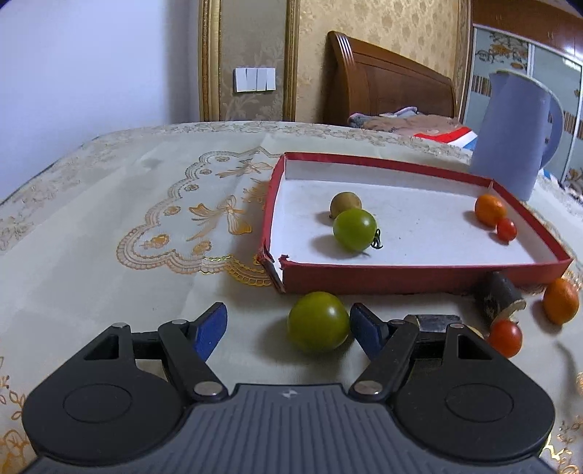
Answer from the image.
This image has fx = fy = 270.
[request] Suppose a light puff of air blows the loose green tomato at column 318, row 322 slightly toward the camera's right. Do the loose green tomato at column 318, row 322 and the red cherry tomato at column 507, row 229 end up further apart or closer together?
[reply] Closer together.
[request] To keep a tool well away from the loose green tomato at column 318, row 322, on which side of the red cherry tomato at column 507, row 229 should it wait, left or right in the image?
[reply] Right.
